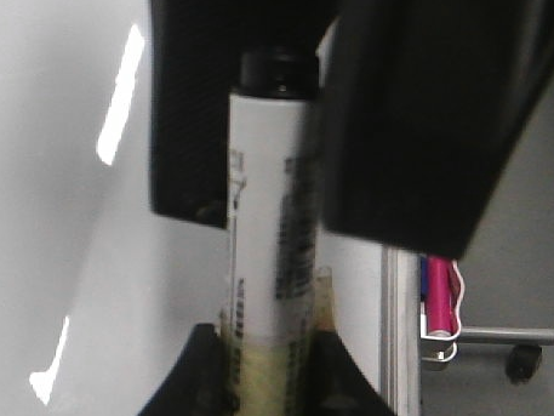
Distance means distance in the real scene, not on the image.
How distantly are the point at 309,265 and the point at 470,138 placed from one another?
0.035m

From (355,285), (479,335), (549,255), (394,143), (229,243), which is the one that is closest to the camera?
(394,143)

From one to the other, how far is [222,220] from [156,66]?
32 mm

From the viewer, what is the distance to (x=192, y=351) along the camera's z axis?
101 millimetres

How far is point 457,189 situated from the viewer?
82 mm

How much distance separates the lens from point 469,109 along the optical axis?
0.252 feet

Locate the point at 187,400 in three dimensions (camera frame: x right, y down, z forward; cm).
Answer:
(-1.3, 2.7, 8.5)

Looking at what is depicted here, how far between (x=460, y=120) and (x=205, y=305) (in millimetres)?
172

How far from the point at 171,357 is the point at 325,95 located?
0.541ft

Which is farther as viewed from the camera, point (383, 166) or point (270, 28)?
point (270, 28)

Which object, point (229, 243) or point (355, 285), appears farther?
point (355, 285)

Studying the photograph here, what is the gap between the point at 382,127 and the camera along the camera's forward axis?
0.079m

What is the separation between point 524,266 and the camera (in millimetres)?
1164

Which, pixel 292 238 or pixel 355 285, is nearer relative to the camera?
pixel 292 238

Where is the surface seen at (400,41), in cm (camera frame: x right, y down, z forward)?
(1.5, -2.1, 7.4)

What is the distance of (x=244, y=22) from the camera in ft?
0.352

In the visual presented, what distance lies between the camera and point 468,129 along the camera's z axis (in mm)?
78

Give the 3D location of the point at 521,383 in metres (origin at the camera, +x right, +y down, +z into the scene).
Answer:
(0.422, 0.303, 1.048)

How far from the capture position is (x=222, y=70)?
109 millimetres

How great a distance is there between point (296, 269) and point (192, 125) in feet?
0.117

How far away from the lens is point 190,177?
11.7 cm

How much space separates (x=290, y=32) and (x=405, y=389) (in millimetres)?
171

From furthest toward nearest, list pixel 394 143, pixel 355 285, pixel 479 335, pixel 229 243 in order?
pixel 479 335 → pixel 355 285 → pixel 229 243 → pixel 394 143
